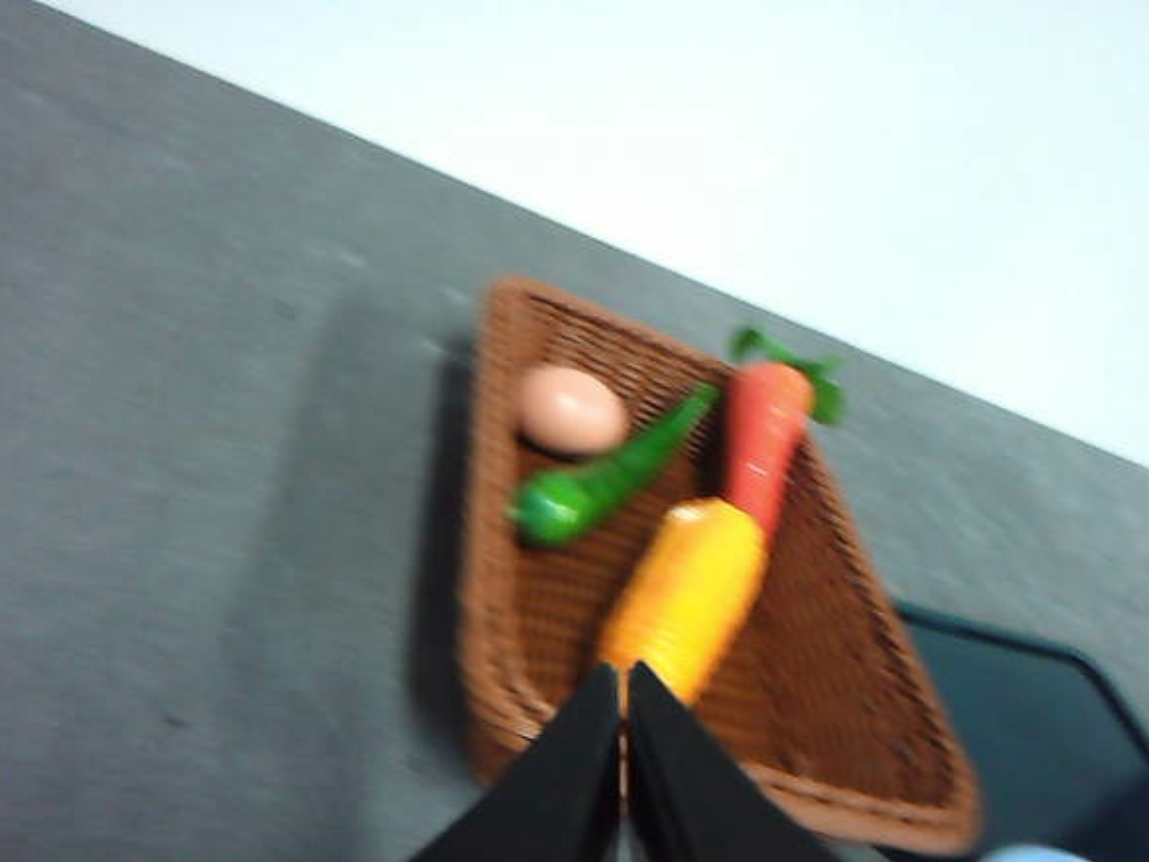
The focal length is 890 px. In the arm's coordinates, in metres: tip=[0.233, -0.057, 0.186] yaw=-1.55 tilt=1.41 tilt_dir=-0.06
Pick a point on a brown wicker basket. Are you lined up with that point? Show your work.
Brown wicker basket: pixel (865, 696)
Spot straight below the gripper: below the image
Gap right in the image ≈ 0.168 m
Gap up in the image ≈ 0.178 m
Image right, in the arm's axes = (cos(yaw), sin(yaw)) = (cos(-1.55), sin(-1.55)) = (0.021, -1.000)
Image up, in the arm's axes = (-sin(yaw), cos(yaw)) = (1.000, 0.021)
Move = gap right × image right + gap up × image up = 0.168 × (0.021, -1.000) + 0.178 × (1.000, 0.021) = (0.182, -0.164) m
Goal = tip + move = (0.233, -0.057) + (0.182, -0.164) = (0.415, -0.221) m
Distance to move = √(0.182² + (-0.164)²) = 0.245 m
Lined up (within 0.02 m)? 0.245 ≥ 0.02, so no
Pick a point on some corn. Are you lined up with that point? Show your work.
Corn: pixel (688, 599)
Spot straight below the gripper: below the image
Gap right in the image ≈ 0.078 m
Gap up in the image ≈ 0.174 m
Image right, in the arm's axes = (cos(yaw), sin(yaw)) = (cos(-1.55), sin(-1.55)) = (0.021, -1.000)
Image up, in the arm's axes = (-sin(yaw), cos(yaw)) = (1.000, 0.021)
Move = gap right × image right + gap up × image up = 0.078 × (0.021, -1.000) + 0.174 × (1.000, 0.021) = (0.176, -0.074) m
Goal = tip + move = (0.233, -0.057) + (0.176, -0.074) = (0.409, -0.131) m
Distance to move = √(0.176² + (-0.074)²) = 0.191 m
Lined up (within 0.02 m)? 0.191 ≥ 0.02, so no
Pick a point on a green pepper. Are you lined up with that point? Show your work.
Green pepper: pixel (600, 482)
Spot straight below the gripper: below the image
Gap right in the image ≈ 0.043 m
Gap up in the image ≈ 0.250 m
Image right, in the arm's axes = (cos(yaw), sin(yaw)) = (cos(-1.55), sin(-1.55)) = (0.021, -1.000)
Image up, in the arm's axes = (-sin(yaw), cos(yaw)) = (1.000, 0.021)
Move = gap right × image right + gap up × image up = 0.043 × (0.021, -1.000) + 0.250 × (1.000, 0.021) = (0.251, -0.038) m
Goal = tip + move = (0.233, -0.057) + (0.251, -0.038) = (0.484, -0.095) m
Distance to move = √(0.251² + (-0.038)²) = 0.254 m
Lined up (within 0.02 m)? 0.254 ≥ 0.02, so no
